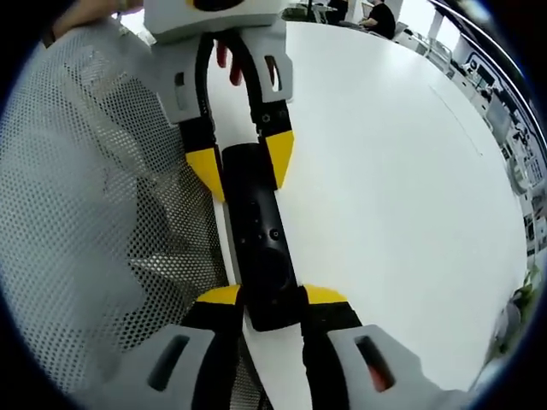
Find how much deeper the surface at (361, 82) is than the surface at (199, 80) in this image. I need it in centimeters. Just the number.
14.1
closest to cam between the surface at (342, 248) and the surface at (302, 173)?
surface at (342, 248)
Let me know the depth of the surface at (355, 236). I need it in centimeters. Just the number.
14.6
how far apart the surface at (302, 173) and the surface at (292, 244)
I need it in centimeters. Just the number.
6.7
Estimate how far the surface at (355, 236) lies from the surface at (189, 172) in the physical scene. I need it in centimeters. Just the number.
16.8
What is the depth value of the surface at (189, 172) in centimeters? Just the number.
16.6
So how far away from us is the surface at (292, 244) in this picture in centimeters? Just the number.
14.4
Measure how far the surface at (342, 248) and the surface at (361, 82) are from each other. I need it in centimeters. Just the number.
28.3
